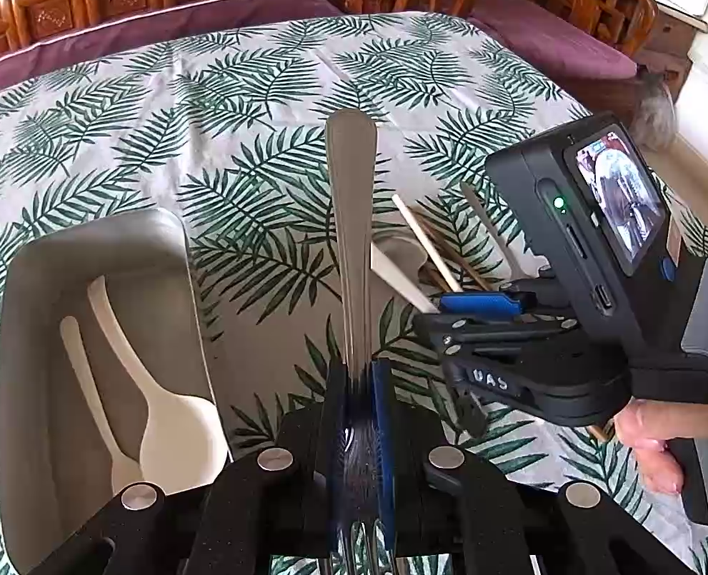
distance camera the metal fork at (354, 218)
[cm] 14
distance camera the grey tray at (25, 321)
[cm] 21
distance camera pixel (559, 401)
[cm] 15
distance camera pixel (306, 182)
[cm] 35
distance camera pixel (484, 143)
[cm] 41
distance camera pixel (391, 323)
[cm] 28
